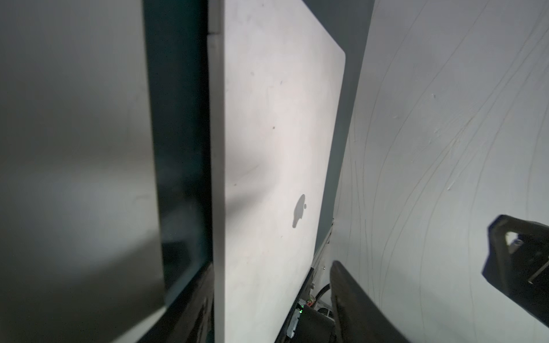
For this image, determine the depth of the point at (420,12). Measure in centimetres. 41.8 cm
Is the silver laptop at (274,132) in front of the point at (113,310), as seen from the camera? no
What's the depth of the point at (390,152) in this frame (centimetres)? 49.4 cm
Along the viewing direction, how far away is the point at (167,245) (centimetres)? 7.5 cm
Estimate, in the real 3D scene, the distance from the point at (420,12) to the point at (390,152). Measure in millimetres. 291 mm
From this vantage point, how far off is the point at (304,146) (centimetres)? 16.8 cm
